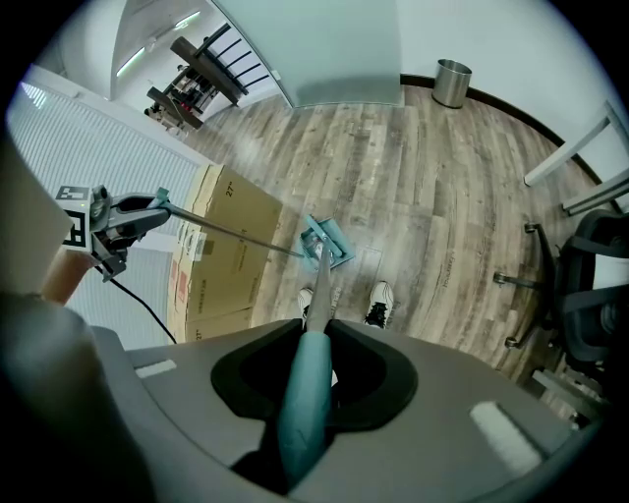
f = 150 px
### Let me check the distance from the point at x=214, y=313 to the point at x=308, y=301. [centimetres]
It comes to 47.4 centimetres.

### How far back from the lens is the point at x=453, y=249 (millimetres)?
551 millimetres from the camera.

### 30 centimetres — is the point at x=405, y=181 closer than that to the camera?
no

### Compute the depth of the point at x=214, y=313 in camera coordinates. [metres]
I'd say 0.605 metres.

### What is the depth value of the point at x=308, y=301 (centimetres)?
Around 71.6 centimetres.

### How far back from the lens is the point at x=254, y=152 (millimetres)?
The camera is 1101 millimetres from the point at x=254, y=152.

